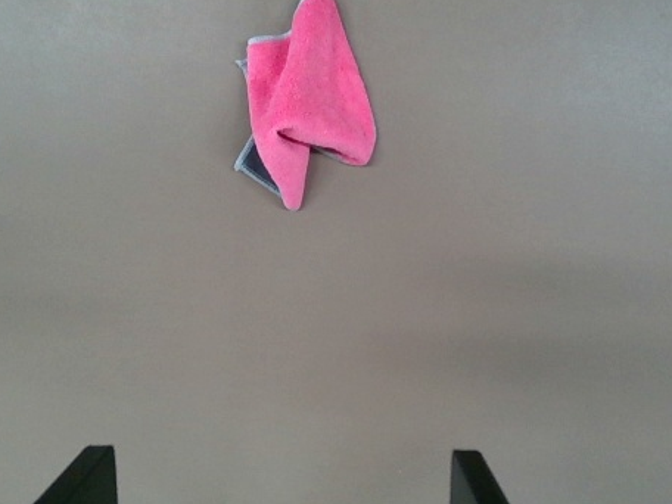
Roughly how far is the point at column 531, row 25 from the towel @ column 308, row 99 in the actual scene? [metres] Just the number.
0.226
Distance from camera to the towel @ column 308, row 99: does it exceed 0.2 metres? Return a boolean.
True
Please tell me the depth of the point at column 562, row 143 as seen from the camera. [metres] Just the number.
0.569
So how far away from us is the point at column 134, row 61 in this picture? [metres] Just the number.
0.543
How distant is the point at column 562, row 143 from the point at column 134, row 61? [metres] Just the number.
0.426
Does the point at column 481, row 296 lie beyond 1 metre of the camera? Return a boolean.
False
